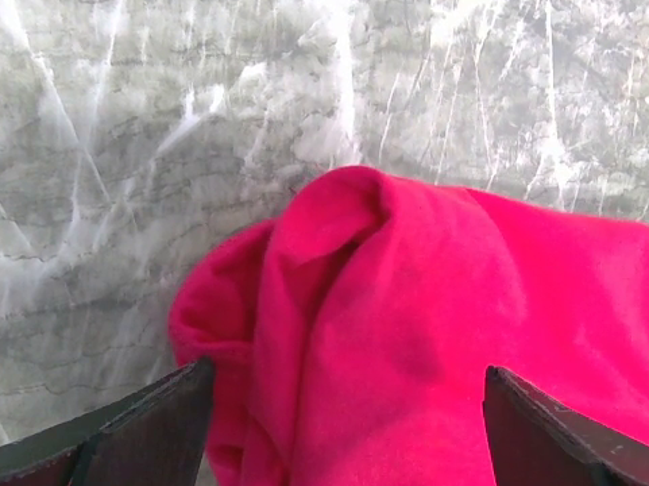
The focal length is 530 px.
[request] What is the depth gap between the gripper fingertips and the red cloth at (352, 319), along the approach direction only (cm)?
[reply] 1.6 centimeters
